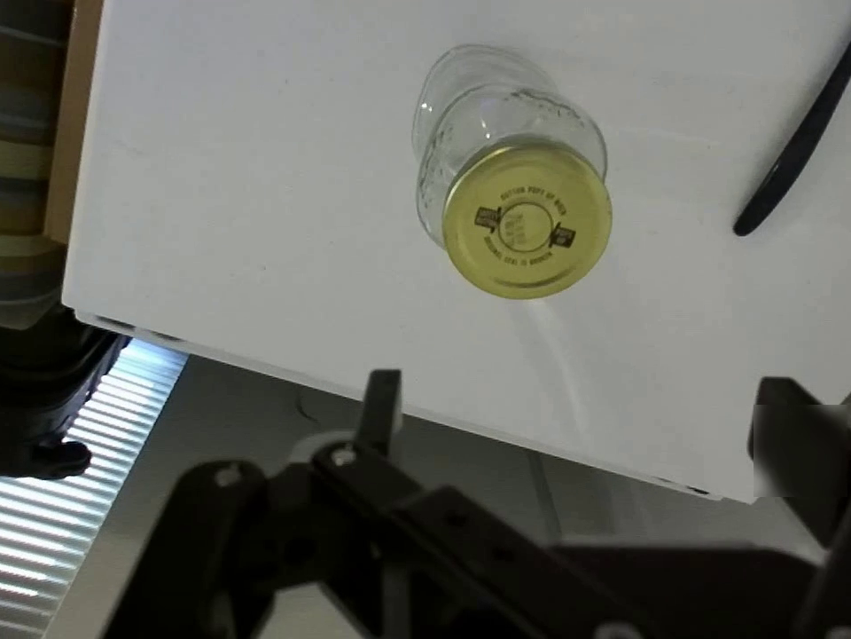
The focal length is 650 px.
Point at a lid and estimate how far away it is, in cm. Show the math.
Position in the image: (527, 209)
Edge pixels: (443, 220), (611, 220)
Size in pixels = 611 - 443 = 168 px
True size ≈ 6.4 cm
Depth = focal length · true size / size in pixels = 650 · 6.4 / 168 = 24.8 cm
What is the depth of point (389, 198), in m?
0.424
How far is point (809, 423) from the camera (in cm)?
13.5
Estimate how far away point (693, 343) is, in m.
0.500
